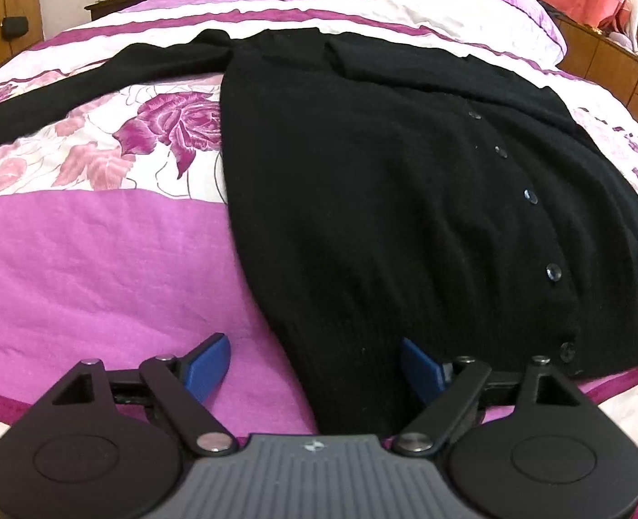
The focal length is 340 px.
- Give me the depth of the bed seen at (90, 259). (in millimetres)
- about 139 mm
- From the viewpoint of this shot, is the point at (513, 284) under 70 mm away? (yes/no)
- no
- Which one's nearer, the point at (520, 197) or the point at (51, 376)?
- the point at (51, 376)
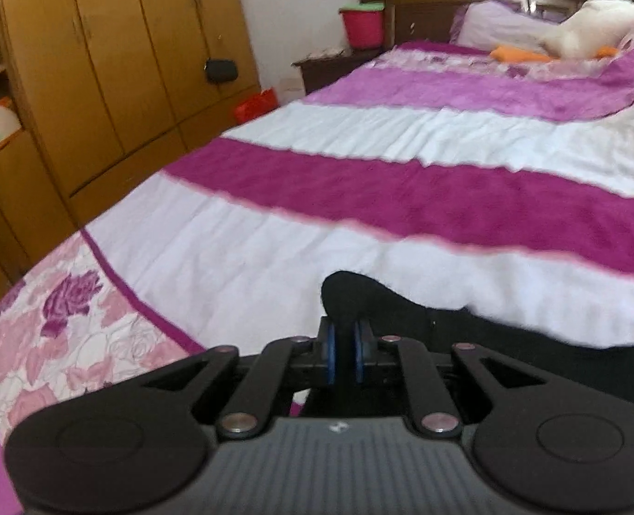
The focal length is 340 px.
- Give me the depth of the bedspread seen at (381, 150). (in millimetres)
- about 555 mm
- From the viewpoint of this shot, is the point at (340, 199) under 300 mm away? (yes/no)
- no
- Which one's nearer, the point at (344, 198) or the point at (175, 135)?
- the point at (344, 198)
